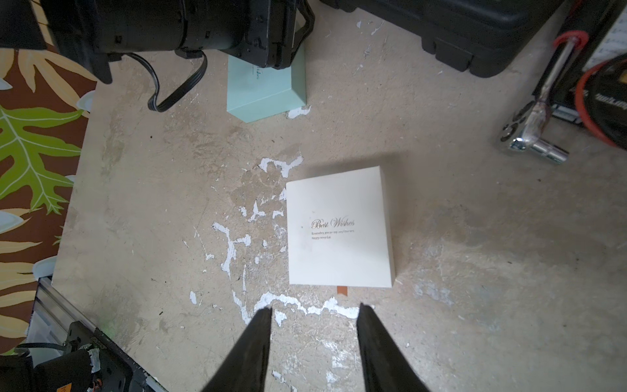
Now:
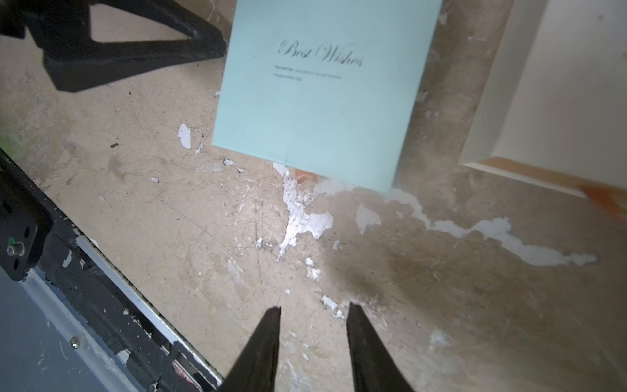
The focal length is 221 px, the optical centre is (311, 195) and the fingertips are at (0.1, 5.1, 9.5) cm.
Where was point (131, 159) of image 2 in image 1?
[169, 318]
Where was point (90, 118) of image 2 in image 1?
[148, 301]
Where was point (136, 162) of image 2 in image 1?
[172, 319]
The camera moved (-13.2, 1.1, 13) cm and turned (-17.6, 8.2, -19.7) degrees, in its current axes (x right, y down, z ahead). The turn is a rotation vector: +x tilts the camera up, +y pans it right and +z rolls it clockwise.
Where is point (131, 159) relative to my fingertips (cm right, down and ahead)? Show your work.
Match in image 1: (169, 318)
Lens distortion: small, but non-square pixels can throw off triangulation
Depth by eye ≈ 18.0 cm
Right of the camera ≈ -14.8 cm
Down from the camera ≈ -2.7 cm
From the fingertips = (right, down, depth) − fingertips = (-14.8, -2.7, 18.0) − (0.1, 5.1, 9.5) = (-14.9, -7.8, 8.5) cm
Between the fingers? no
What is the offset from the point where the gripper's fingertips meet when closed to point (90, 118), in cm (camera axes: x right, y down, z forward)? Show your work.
Match in image 1: (148, 301)
Lens distortion: small, but non-square pixels can throw off triangulation
Depth by eye ≈ 19.0 cm
Right of the camera ≈ -19.1 cm
Down from the camera ≈ -6.2 cm
From the fingertips = (right, down, depth) − fingertips = (-19.1, -6.2, 19.0) − (0.1, 5.1, 9.5) = (-19.2, -11.3, 9.5) cm
Between the fingers? no
